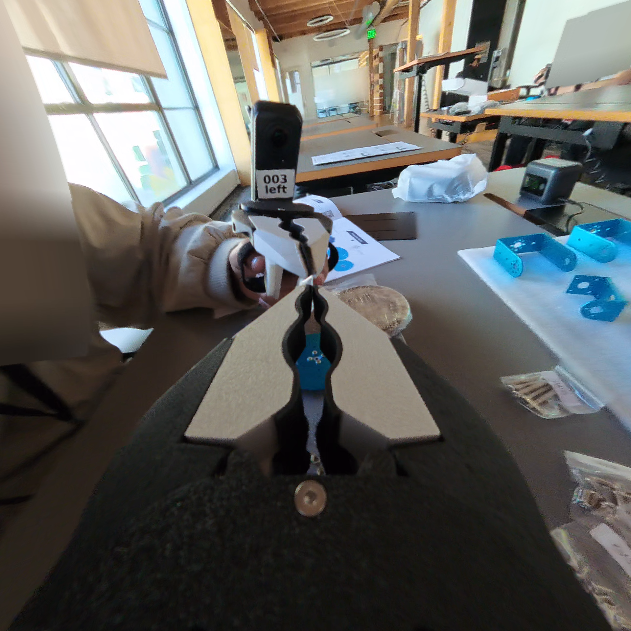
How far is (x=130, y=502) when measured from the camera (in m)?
0.052

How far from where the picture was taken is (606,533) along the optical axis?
139mm

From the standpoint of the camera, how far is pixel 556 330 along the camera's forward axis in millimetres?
249

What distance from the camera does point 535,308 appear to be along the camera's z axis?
10.76 inches

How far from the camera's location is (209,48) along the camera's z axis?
352.1 cm

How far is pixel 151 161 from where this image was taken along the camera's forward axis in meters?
2.844

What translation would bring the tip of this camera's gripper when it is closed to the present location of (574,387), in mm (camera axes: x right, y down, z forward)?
(199, 70, 50)

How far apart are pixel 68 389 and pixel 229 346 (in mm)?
341

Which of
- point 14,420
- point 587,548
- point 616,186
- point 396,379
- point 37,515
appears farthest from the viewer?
point 616,186

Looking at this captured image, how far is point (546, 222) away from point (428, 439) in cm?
53.1

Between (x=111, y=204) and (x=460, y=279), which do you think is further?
(x=111, y=204)

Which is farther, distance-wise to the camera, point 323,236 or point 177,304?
point 177,304

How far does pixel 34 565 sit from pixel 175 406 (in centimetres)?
22.1

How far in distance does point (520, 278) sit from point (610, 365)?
13.5 cm

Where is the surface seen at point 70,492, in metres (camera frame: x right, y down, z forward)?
(-0.188, 0.136, 0.203)

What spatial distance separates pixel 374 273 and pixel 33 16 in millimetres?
2641

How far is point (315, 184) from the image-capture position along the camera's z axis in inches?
42.33

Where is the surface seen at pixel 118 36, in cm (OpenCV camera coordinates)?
(-160.8, -227.9, 216.1)

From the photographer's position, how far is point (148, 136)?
283.2cm

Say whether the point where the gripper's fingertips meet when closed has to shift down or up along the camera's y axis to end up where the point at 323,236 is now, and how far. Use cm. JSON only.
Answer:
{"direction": "up", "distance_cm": 4.5}

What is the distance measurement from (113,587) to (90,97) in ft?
10.835

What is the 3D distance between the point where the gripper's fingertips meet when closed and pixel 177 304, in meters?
0.285

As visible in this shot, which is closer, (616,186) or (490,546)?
(490,546)

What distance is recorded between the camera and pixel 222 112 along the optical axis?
3936mm

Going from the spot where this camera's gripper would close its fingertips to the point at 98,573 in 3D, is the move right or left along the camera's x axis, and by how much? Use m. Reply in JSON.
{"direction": "left", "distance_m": 0.033}

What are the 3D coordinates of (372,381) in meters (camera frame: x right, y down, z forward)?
(0.017, 0.020, 0.079)

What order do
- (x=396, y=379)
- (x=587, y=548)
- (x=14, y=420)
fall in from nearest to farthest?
(x=396, y=379) < (x=587, y=548) < (x=14, y=420)
